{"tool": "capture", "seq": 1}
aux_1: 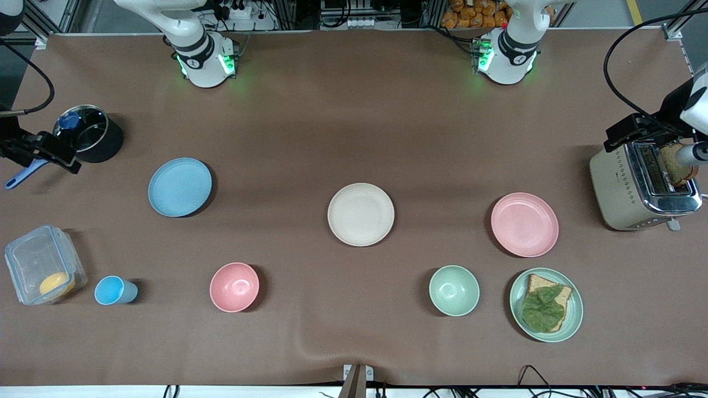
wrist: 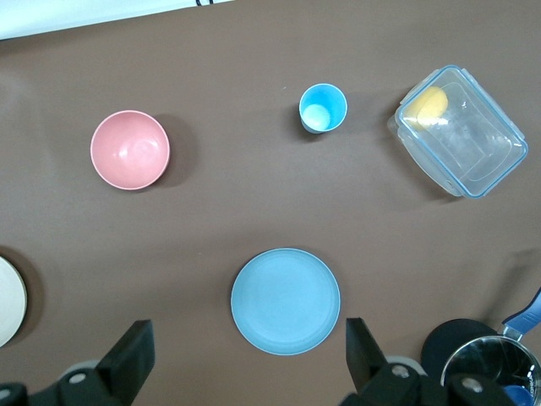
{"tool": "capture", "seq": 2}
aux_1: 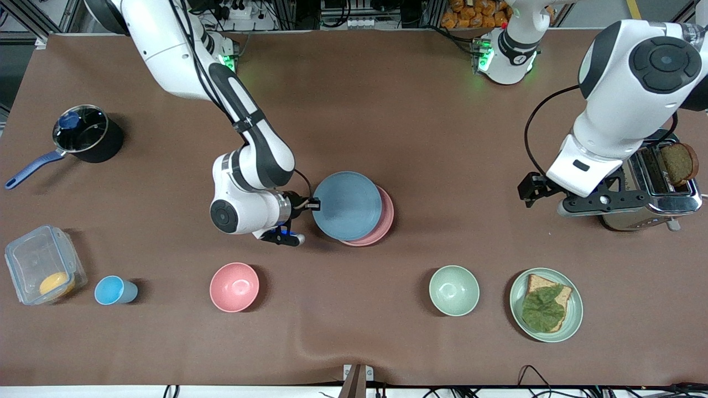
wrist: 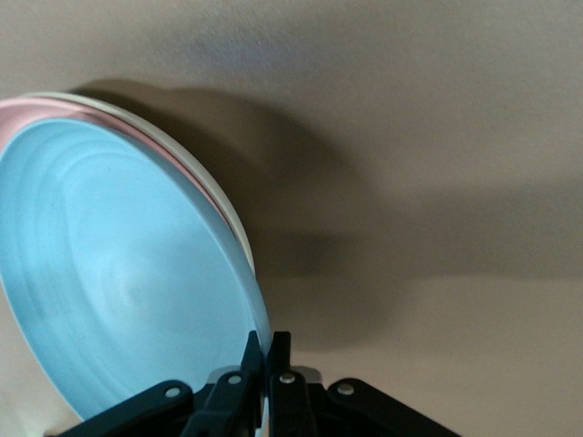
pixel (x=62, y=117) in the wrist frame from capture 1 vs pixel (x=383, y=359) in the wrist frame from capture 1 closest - pixel (x=383, y=359) in the wrist frame from capture 1
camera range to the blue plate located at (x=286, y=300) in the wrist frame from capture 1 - 61 cm
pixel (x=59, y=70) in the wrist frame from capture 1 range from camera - 60 cm
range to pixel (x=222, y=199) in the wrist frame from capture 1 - 61 cm
